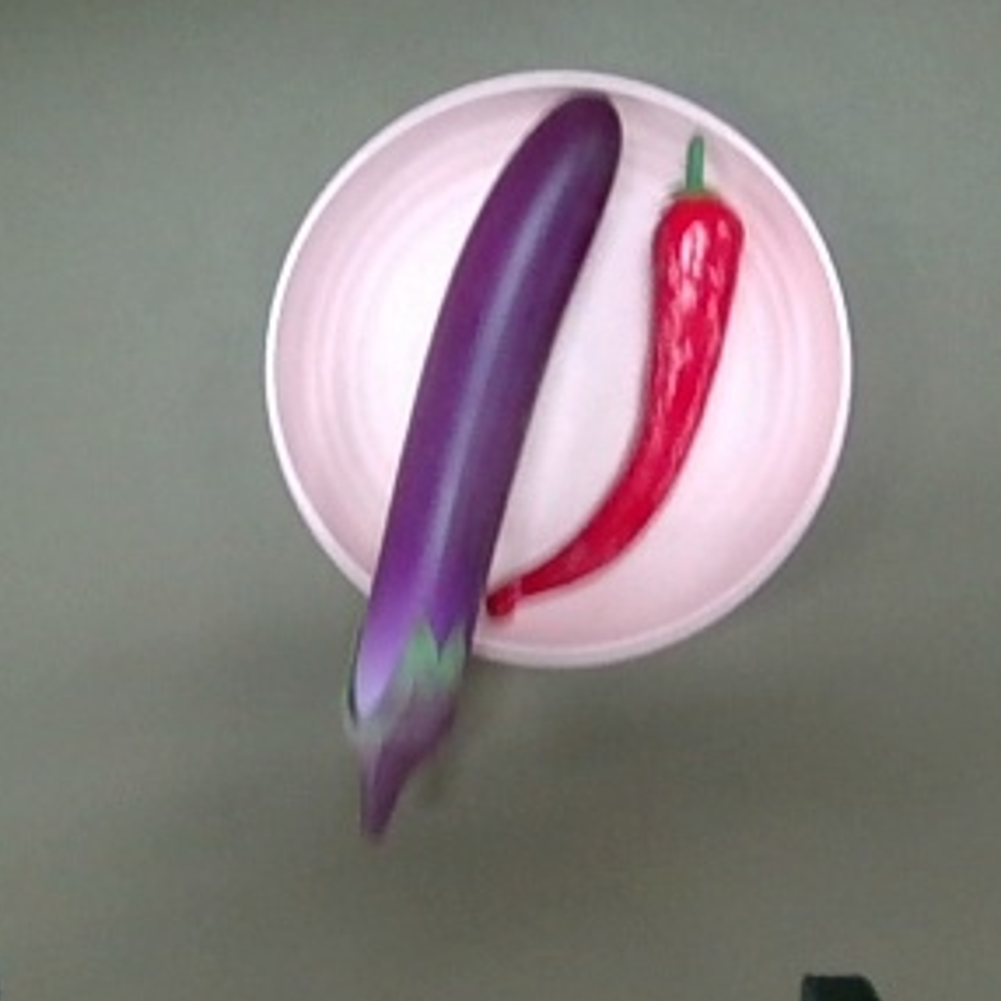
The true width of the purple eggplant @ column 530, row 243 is 3.8 centimeters.
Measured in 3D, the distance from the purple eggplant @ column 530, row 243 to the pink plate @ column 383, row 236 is 6.0 centimeters.
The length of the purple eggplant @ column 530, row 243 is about 23.9 centimeters.
